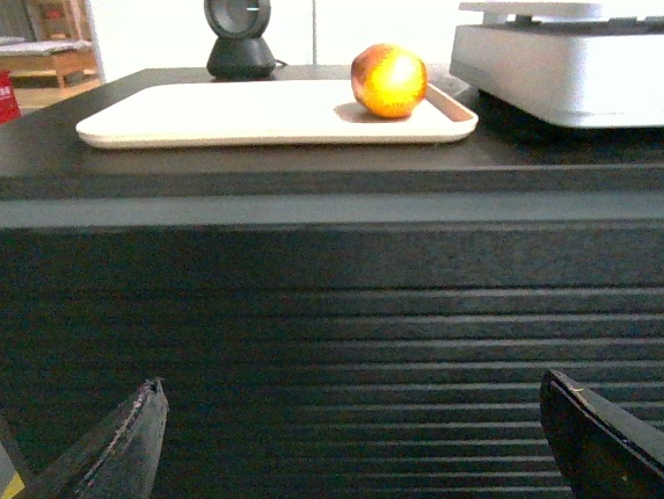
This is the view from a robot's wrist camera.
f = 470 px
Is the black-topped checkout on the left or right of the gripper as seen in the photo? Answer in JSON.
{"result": "right"}

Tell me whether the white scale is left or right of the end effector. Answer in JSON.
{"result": "right"}

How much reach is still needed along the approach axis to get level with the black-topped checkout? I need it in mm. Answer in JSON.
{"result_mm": 206}

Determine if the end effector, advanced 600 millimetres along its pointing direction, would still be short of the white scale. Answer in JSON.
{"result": false}

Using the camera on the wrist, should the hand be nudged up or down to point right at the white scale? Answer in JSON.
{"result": "up"}

